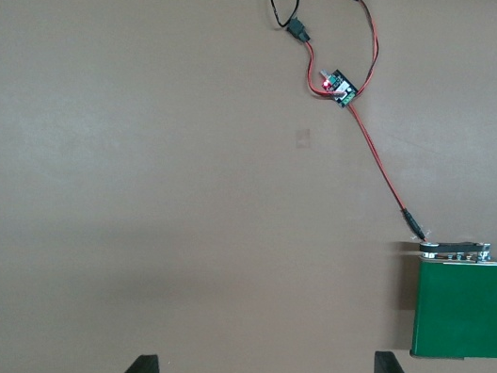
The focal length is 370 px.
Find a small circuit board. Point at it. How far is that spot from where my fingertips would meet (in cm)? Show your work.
Where the fingertips would meet: pixel (269, 361), depth ≈ 16.4 cm
Small circuit board: pixel (336, 82), depth ≈ 56.6 cm
Ahead = object depth − fingertip depth = 56.6 − 16.4 = 40.2 cm
Right of the fingertips ≈ 8.0 cm
Down from the fingertips ≈ -28.2 cm
Straight-line distance = √(ahead² + right² + down²) = √(40.2² + 8.0² + (-28.2)²) = 49.8 cm
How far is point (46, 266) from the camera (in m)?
0.591
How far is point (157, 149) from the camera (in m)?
0.575
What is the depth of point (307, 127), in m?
0.579
